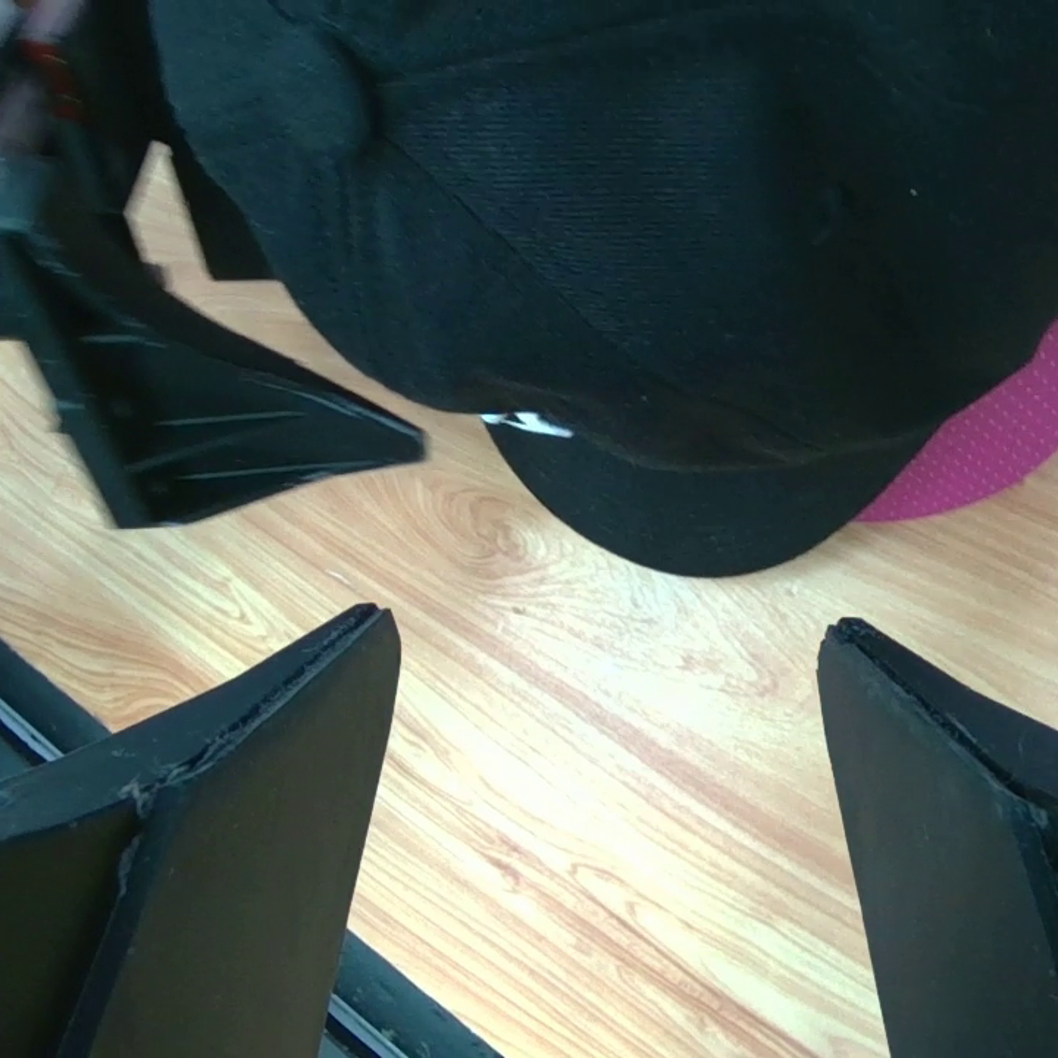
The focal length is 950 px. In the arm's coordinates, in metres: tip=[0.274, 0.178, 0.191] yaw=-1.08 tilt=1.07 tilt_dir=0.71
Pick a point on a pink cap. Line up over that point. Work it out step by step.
Pink cap: at (999, 438)
Spot straight below the gripper: (804, 649)
Offset right in the picture ≈ 0.064 m
Offset up in the picture ≈ 0.062 m
Picture right, in the arm's axes = (cos(yaw), sin(yaw)) = (cos(-1.08), sin(-1.08)) = (0.471, -0.882)
Picture up, in the arm's axes = (-sin(yaw), cos(yaw)) = (0.882, 0.471)
Move = offset right * picture right + offset up * picture up = 0.064 * (0.471, -0.882) + 0.062 * (0.882, 0.471) = (0.085, -0.027) m
Goal = tip + move = (0.274, 0.178) + (0.085, -0.027) = (0.359, 0.151) m
Length of the move = sqrt(0.085^2 + (-0.027)^2) = 0.089 m
Lined up to begin with (within 0.02 m)? 0.089 >= 0.02, so no
